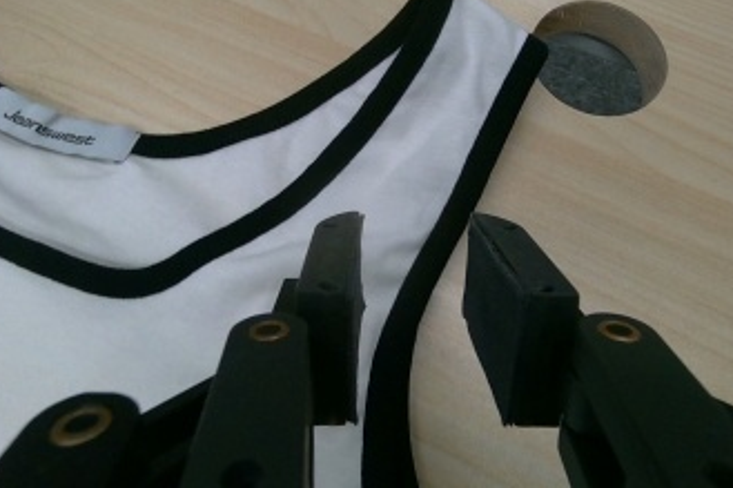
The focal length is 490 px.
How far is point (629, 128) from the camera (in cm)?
16.9
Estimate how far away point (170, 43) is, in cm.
18.2
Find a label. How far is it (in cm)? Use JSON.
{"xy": [59, 125], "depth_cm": 17.2}
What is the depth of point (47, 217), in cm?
16.2
